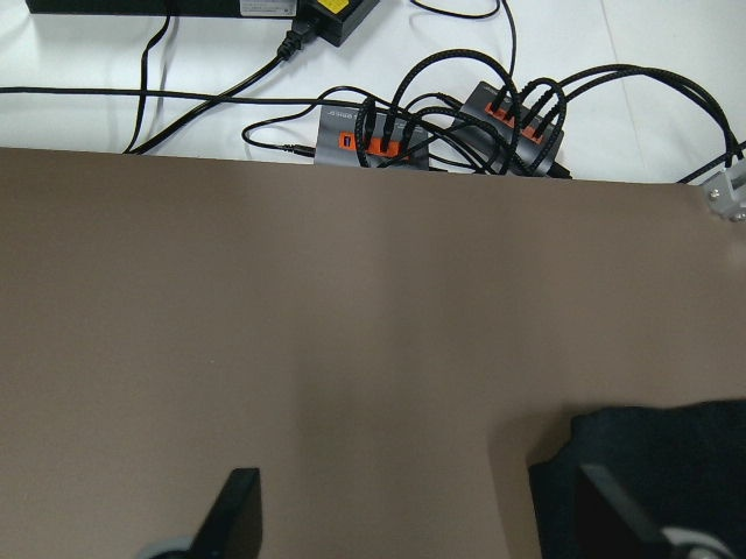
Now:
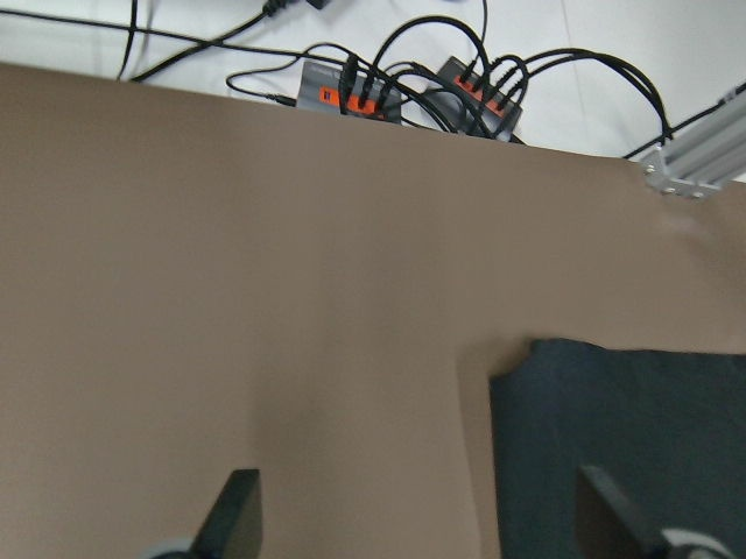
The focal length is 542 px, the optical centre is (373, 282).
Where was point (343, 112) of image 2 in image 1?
[362, 163]
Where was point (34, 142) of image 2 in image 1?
[39, 228]
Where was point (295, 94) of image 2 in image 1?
[314, 142]
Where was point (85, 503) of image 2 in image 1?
out of view
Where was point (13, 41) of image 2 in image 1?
[29, 115]
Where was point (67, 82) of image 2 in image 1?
[71, 160]
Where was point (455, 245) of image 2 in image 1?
[489, 301]
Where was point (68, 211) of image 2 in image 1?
[73, 298]
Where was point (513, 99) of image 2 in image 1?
[553, 122]
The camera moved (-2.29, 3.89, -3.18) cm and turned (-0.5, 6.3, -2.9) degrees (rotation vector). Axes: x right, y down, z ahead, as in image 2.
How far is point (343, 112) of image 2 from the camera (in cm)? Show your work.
Match in image 1: (362, 163)
Lens distortion: small
Corrected for the turn = (362, 163) rotated by (0.5, -6.3, 2.9) degrees = (308, 155)
Shift in y = 155 - 112 = 43 px
Pixels from centre = 155 - 282 = -127 px
Depth = (focal length × move down - pixels from centre × move ahead) / shift = (542 × 3.89 - (-127) × (-3.18)) / 43 = (2108.38 - 403.86) / 43 = 1704.52 / 43 = 39.6 cm
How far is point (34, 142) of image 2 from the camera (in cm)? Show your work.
Match in image 1: (39, 228)
Lens distortion: small
Corrected for the turn = (39, 228) rotated by (0.5, -6.3, 2.9) degrees = (-46, 199)
Shift in x = -46 - 34 = -80 px
Pixels from centre = -46 - 373 = -419 px
Depth = (focal length × move right - pixels from centre × move ahead) / shift = (542 × (-2.29) - (-419) × (-3.18)) / (-80) = (-1241.18 - 1332.42) / (-80) = -2573.6 / (-80) = 32.2 cm
